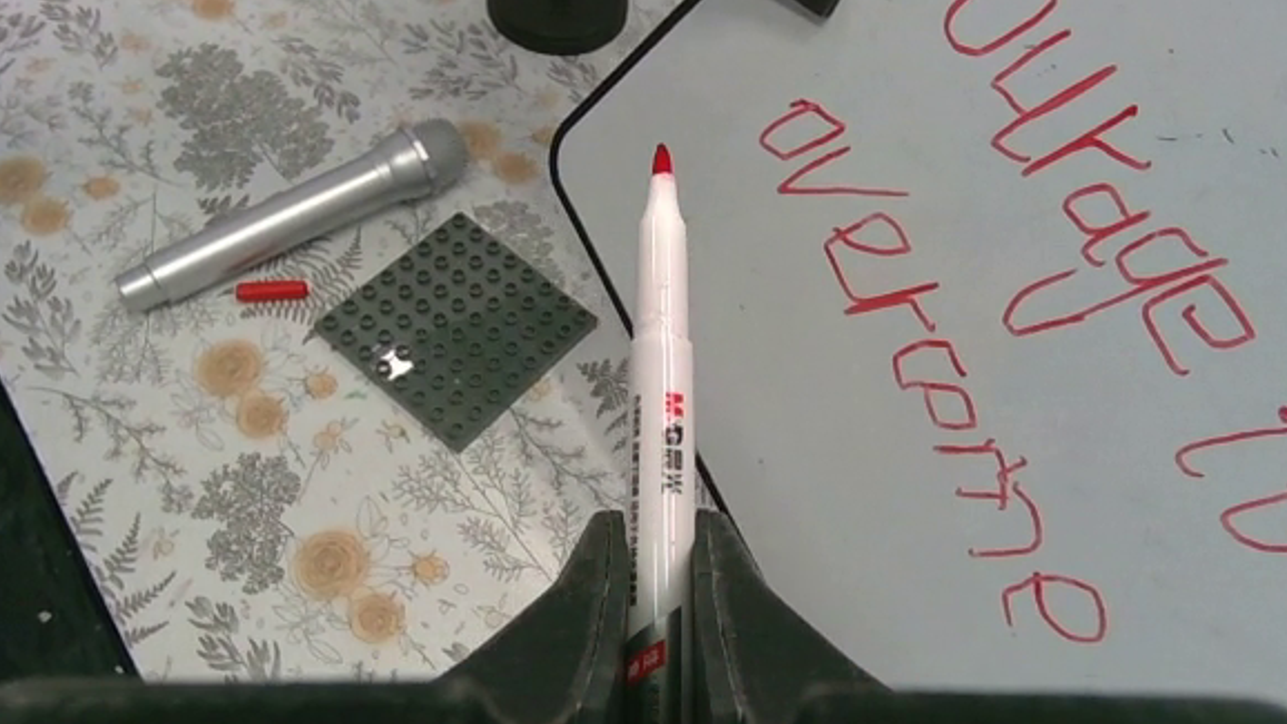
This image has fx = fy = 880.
If air were blown at the board near <1038, 252> from the photo's middle outward, which way would the board near <1038, 252> be pushed, left or right? right
If this photo were cropped to just its right half, would most of the board near <1038, 252> survive the crop? yes
